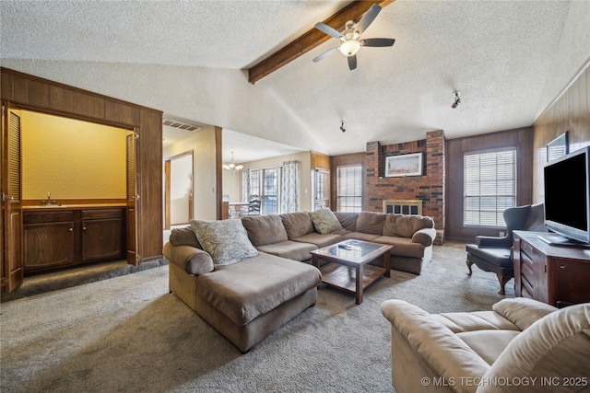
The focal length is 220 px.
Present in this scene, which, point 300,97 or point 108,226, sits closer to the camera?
point 108,226

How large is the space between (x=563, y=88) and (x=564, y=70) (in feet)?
0.88

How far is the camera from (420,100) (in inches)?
163

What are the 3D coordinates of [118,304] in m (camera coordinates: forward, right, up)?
(2.23, -1.80, -1.10)

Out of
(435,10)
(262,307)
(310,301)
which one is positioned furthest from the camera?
(435,10)

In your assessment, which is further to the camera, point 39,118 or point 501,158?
point 501,158

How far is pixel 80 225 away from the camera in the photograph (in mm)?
3102

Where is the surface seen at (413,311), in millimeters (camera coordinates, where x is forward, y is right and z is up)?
(1050, 570, -554)

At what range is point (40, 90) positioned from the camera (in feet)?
8.04

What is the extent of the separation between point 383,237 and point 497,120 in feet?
11.1

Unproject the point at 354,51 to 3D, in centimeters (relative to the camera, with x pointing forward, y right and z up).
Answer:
(260, 71, 174)

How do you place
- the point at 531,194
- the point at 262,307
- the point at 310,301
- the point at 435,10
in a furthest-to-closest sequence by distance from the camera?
the point at 531,194 → the point at 435,10 → the point at 310,301 → the point at 262,307

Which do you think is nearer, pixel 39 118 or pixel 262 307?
pixel 262 307

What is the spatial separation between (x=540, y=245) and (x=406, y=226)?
1.94 meters

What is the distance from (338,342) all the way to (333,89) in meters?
4.33

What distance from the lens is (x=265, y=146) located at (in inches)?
237

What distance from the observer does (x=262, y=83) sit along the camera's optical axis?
4727 mm

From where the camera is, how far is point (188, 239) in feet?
7.54

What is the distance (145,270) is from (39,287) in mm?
1017

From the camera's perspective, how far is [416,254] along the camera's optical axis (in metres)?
2.97

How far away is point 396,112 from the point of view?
464cm

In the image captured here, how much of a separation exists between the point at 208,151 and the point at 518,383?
4705 millimetres

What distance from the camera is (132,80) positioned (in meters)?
3.11
